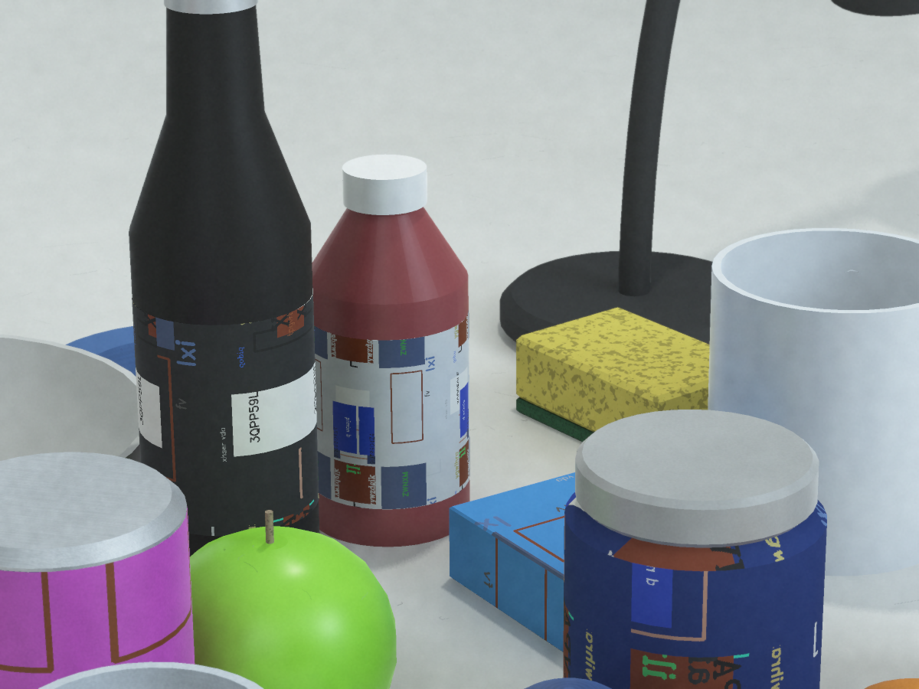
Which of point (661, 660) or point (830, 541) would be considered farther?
point (830, 541)

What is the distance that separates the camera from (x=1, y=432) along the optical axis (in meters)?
1.044

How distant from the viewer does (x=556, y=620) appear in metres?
0.923

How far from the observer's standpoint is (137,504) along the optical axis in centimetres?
77.4

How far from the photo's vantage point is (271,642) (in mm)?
818

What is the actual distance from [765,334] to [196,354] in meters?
0.201

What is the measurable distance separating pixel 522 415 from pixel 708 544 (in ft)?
1.057

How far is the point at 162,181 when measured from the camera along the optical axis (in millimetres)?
889

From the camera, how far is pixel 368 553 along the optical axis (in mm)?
998

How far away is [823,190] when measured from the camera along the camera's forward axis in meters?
1.389

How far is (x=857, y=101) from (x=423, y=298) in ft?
2.045

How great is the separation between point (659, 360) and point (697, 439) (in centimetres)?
24.6

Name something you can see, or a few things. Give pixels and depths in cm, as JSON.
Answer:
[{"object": "jar", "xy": [694, 555], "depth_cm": 80.2}, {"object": "bottle", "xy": [390, 362], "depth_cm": 97.7}]

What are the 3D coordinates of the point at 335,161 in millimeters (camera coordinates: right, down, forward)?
(-65, -95, 1439)

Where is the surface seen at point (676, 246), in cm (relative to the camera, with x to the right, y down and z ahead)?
(10.3, -4.7, 131.1)

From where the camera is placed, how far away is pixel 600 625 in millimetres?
821

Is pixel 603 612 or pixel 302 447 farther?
pixel 302 447

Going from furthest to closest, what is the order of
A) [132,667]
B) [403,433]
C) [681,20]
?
[681,20] → [403,433] → [132,667]
